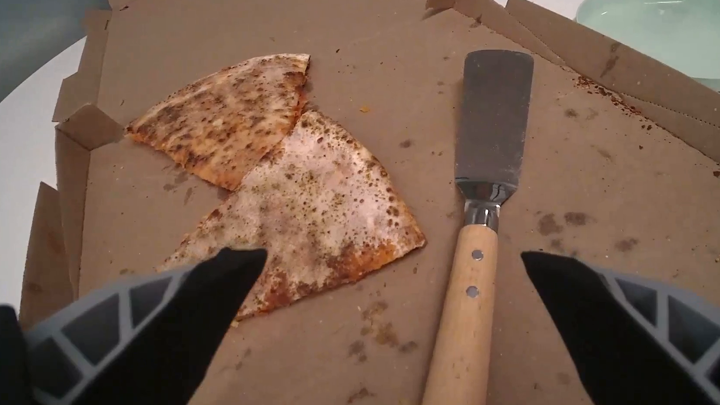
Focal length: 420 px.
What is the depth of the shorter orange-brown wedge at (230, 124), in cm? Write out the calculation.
Physical span ≈ 14.2 cm
Opposite edges: (174, 161), (307, 74)
Span in pixels = √((307 - 174)² + (161 - 74)²) = 159 px
Distance = focal length × physical span / span in pixels = 420 × 14.2 / 159 = 37.5 cm
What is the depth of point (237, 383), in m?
0.202
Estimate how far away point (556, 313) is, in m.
0.096
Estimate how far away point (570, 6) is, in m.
0.456
